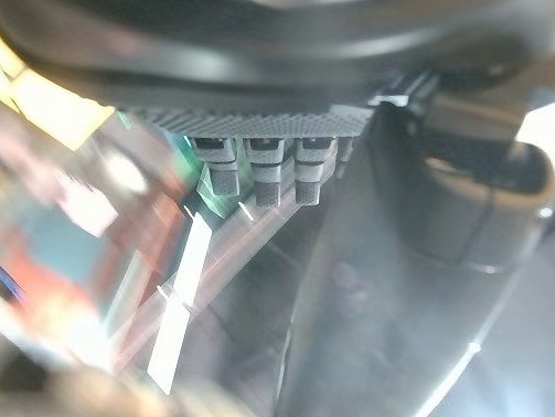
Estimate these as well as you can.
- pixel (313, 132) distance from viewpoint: 85 millimeters.
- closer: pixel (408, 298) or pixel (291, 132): Pixel (408, 298).
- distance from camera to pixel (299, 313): 85 millimeters.
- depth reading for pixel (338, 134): 85 millimeters.
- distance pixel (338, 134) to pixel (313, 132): 6 millimeters.
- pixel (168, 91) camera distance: 67 millimeters.
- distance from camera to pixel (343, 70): 60 millimeters.
